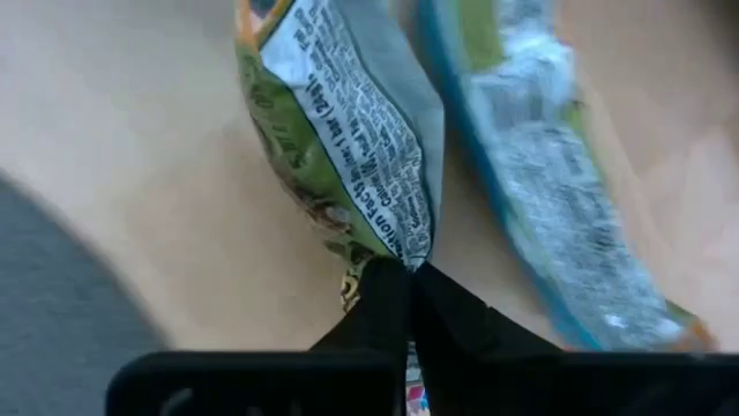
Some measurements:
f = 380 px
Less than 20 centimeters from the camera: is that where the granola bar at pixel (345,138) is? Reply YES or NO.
YES
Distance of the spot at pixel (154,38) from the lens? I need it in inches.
Approximately 4.0 inches
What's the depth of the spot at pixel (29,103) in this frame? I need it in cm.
Approximately 10.0 centimeters
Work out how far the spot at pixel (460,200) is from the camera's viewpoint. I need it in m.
Approximately 0.116 meters
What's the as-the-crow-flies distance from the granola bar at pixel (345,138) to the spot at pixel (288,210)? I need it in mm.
Approximately 35 millimeters
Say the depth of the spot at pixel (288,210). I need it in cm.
Approximately 11.2 centimeters
